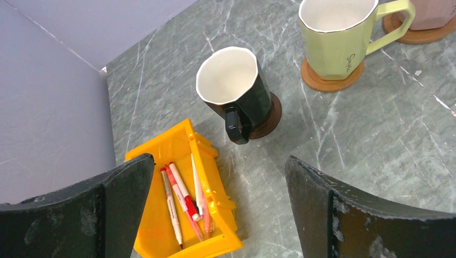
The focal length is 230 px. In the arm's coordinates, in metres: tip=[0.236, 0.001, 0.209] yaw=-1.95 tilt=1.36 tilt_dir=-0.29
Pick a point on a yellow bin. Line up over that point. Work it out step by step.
Yellow bin: pixel (179, 142)
Where the gripper would land: (281, 202)
Gap right in the image ~ -0.140 m
Gap up in the image ~ 0.091 m
Image right, in the arm's axes = (cos(yaw), sin(yaw)) = (cos(-1.95), sin(-1.95)) = (-0.370, -0.929)
Image up, in the arm's axes = (-sin(yaw), cos(yaw)) = (0.929, -0.370)
Move = gap right * image right + gap up * image up = -0.140 * (-0.370, -0.929) + 0.091 * (0.929, -0.370) = (0.136, 0.096) m
New position = tip + move = (0.236, 0.001) + (0.136, 0.096) = (0.372, 0.097) m
Distance to move = sqrt(0.136**2 + 0.096**2) = 0.166 m
Lined up before the move (within 0.02 m)? 0.166 >= 0.02, so no
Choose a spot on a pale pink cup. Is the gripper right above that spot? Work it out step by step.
Pale pink cup: pixel (436, 11)
Where the gripper would land: (281, 202)
Gap right in the image ~ 0.224 m
Gap up in the image ~ 0.215 m
Image right, in the arm's axes = (cos(yaw), sin(yaw)) = (cos(-1.95), sin(-1.95)) = (-0.370, -0.929)
Image up, in the arm's axes = (-sin(yaw), cos(yaw)) = (0.929, -0.370)
Move = gap right * image right + gap up * image up = 0.224 * (-0.370, -0.929) + 0.215 * (0.929, -0.370) = (0.117, -0.288) m
New position = tip + move = (0.236, 0.001) + (0.117, -0.288) = (0.353, -0.287) m
Distance to move = sqrt(0.117**2 + (-0.288)**2) = 0.311 m
Lined up (within 0.02 m)? 0.311 >= 0.02, so no
